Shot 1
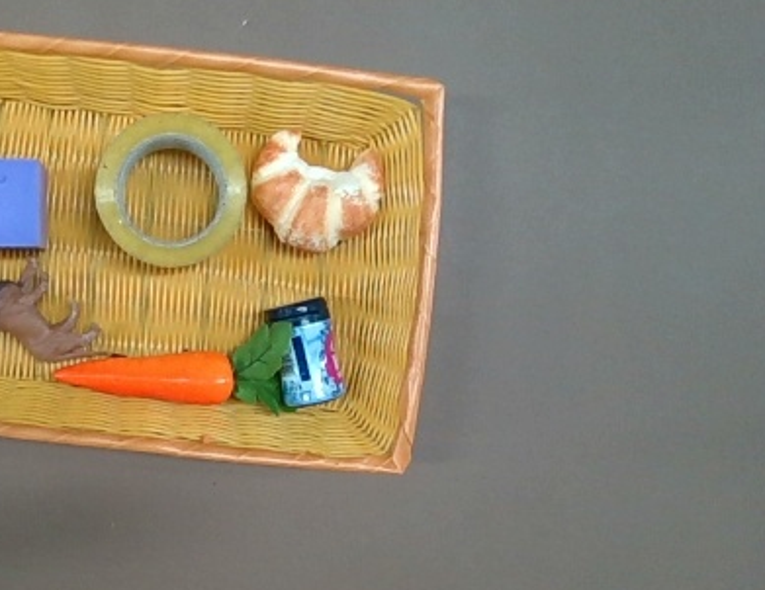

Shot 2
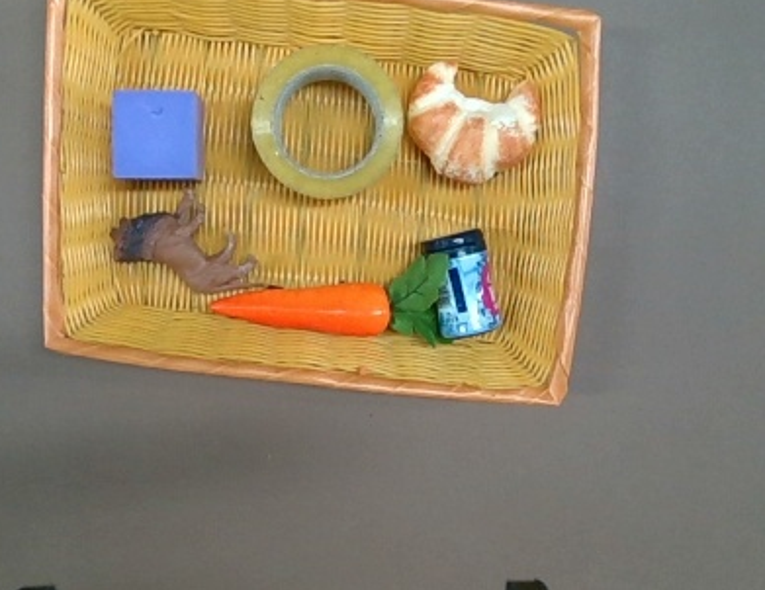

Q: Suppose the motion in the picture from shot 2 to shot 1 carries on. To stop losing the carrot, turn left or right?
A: left
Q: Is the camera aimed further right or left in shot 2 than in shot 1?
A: left
